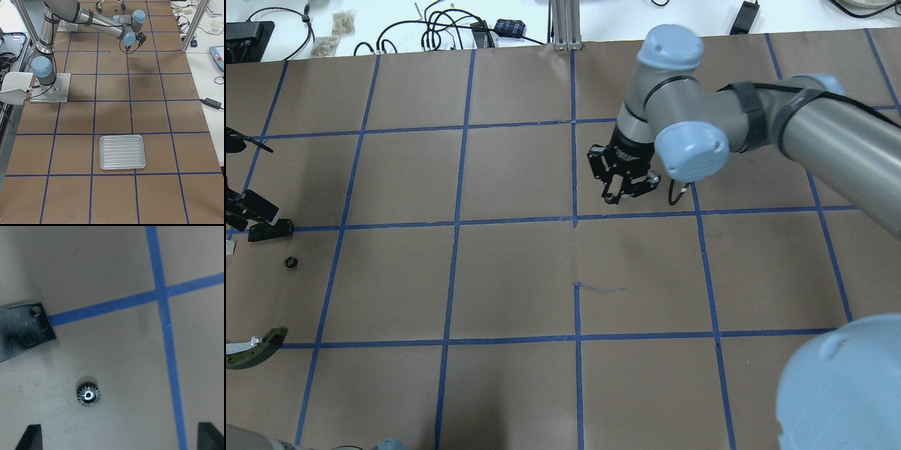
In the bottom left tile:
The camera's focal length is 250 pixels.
### Estimate depth: pixel x=193, y=396. Give it in inches. Answer in JSON.
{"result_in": 11.2}

### Range to pixel x=27, y=392? Give it in inches. Answer in JSON.
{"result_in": 9.4}

### Depth reading at pixel x=0, y=313? Give it in inches. Answer in JSON.
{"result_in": 8.1}

### 6 in: is pixel x=139, y=419 farther than that from the camera? Answer in JSON.
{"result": true}

### Relative to pixel x=145, y=239, how far back does pixel x=141, y=442 sit? Give it in inches. Answer in JSON.
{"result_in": 2.1}

